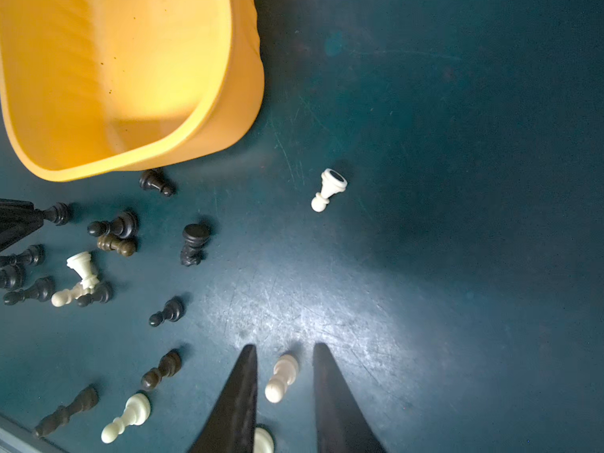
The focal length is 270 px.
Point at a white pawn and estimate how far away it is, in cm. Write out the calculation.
Position in the image: (334, 183)
Endpoints: (311, 202), (340, 174)
Apparent size = sqrt((340 - 311)**2 + (202 - 174)**2) = 40 px
Real size ~ 2.4 cm
Distance from the camera = focal length * real size / apparent size = 270 * 2.4 / 40 = 16.2 cm
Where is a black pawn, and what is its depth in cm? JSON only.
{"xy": [172, 312], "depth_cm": 20.4}
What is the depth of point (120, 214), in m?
0.22
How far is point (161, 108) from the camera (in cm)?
20.6
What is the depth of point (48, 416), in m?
0.22
